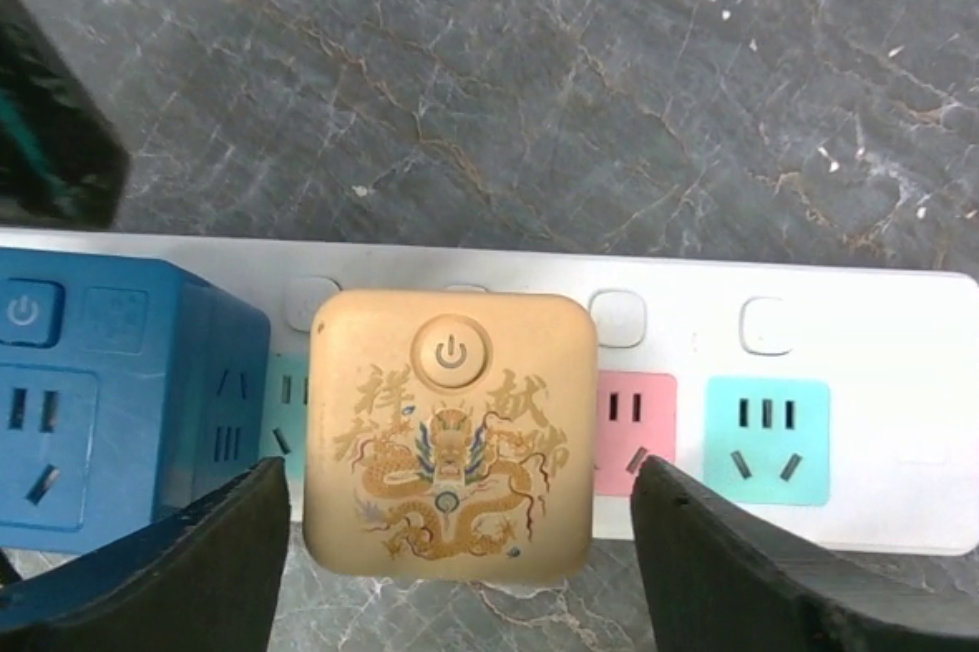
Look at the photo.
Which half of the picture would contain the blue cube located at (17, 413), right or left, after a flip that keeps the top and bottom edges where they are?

right

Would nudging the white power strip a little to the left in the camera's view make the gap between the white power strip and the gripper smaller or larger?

smaller

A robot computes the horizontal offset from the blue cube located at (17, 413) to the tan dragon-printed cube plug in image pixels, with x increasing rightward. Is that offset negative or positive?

positive

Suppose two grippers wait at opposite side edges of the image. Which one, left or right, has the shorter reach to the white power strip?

right

